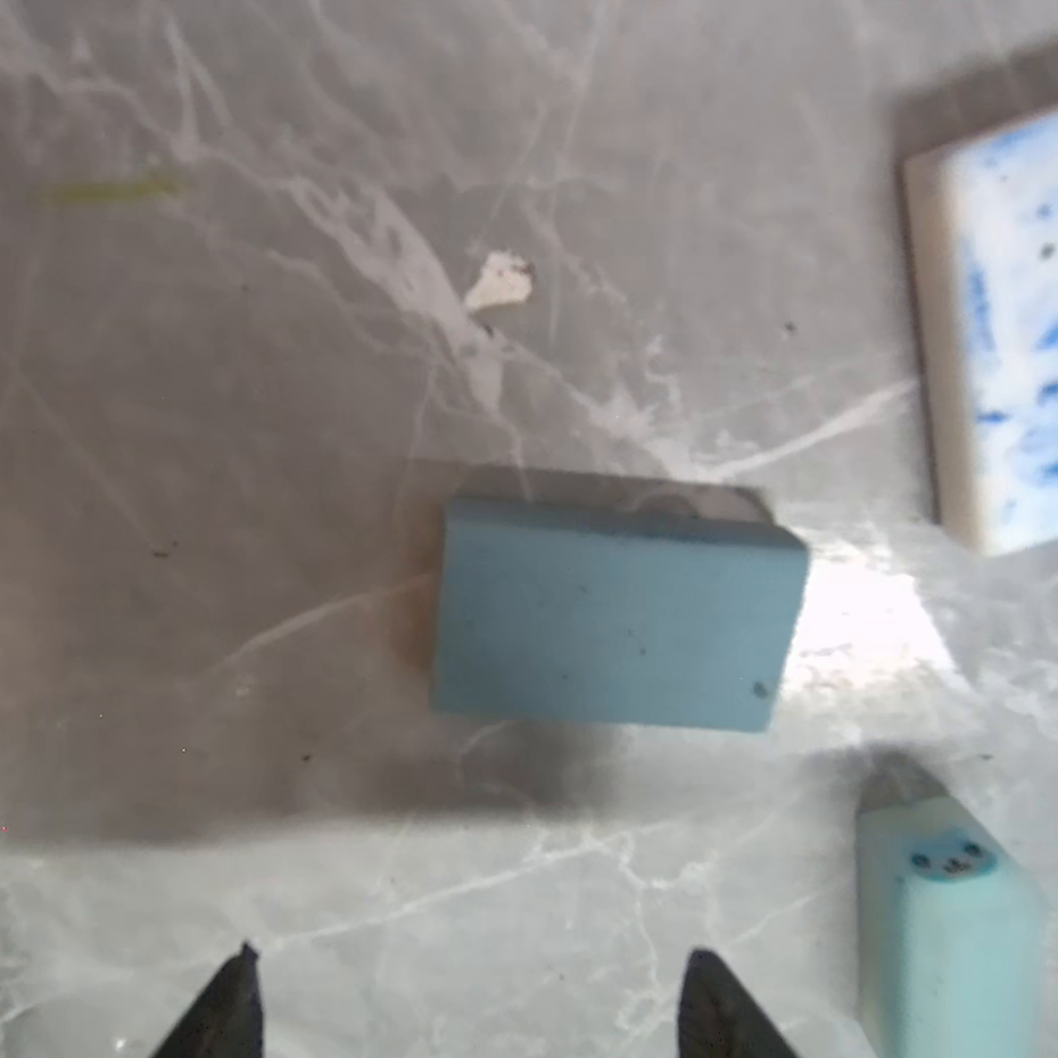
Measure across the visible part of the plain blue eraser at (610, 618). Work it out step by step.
True span ≈ 4.4 cm
Opposite edges: (439, 604), (791, 633)
Apparent span = sqrt((791 - 439)^2 + (633 - 604)^2) = 353 px
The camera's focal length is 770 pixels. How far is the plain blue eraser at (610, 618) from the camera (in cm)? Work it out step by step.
Depth = focal length * true span / apparent span = 770 * 4.4 / 353 = 9.6 cm
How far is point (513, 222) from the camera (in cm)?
8.6
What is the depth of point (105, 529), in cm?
9.6
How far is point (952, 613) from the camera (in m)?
0.106
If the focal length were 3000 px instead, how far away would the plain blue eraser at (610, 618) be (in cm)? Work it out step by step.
Depth = focal length * true span / apparent span = 3000 * 4.4 / 353 = 37.4 cm
